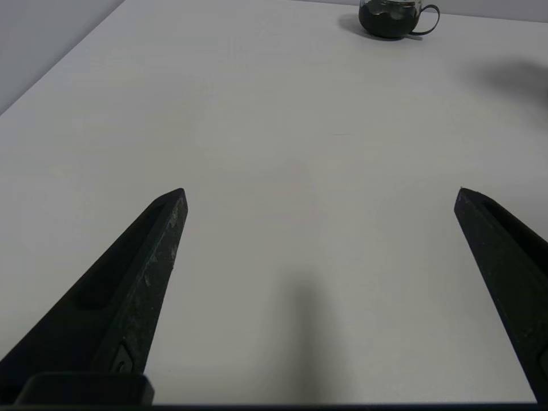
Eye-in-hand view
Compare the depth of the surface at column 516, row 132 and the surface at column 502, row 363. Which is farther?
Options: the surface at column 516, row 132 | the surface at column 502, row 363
the surface at column 516, row 132
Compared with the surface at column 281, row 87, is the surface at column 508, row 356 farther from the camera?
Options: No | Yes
No
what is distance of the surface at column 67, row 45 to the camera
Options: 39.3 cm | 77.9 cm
39.3 cm
